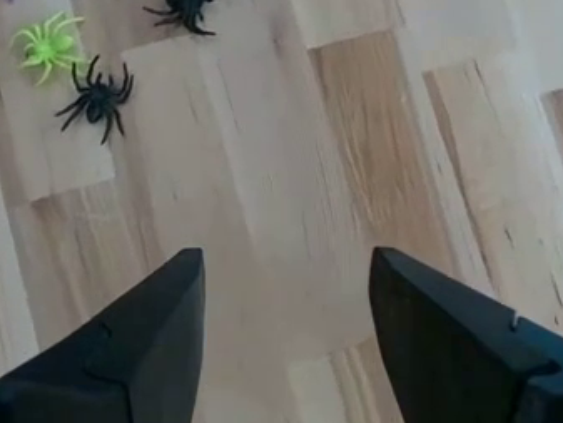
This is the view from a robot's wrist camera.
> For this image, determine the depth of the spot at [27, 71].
~8.1 inches
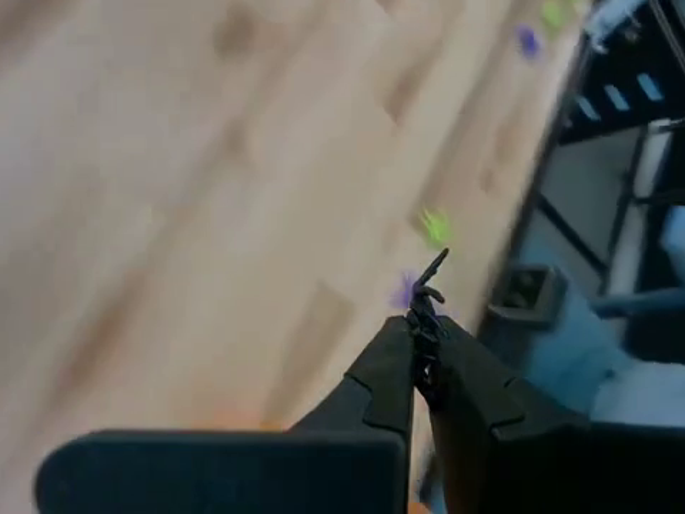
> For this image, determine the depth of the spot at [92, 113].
~8.9 inches
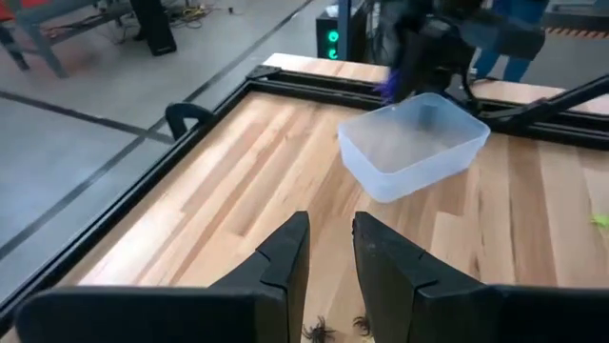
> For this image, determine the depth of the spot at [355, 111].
~23.5 inches
